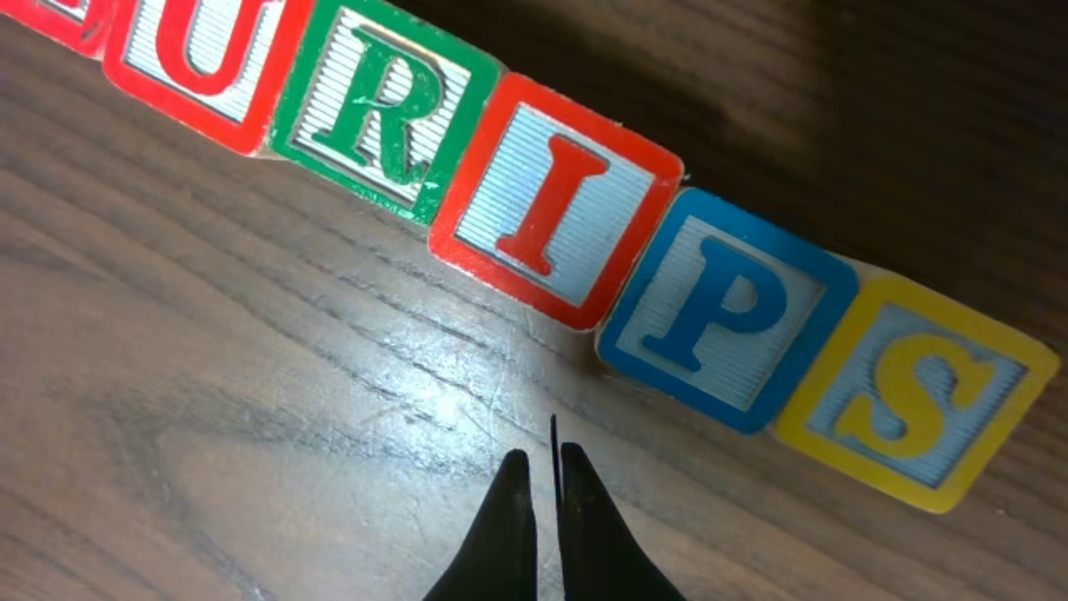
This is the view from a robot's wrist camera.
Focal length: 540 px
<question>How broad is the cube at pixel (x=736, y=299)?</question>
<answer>2.9 centimetres</answer>
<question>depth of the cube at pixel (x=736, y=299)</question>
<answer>8.0 centimetres</answer>
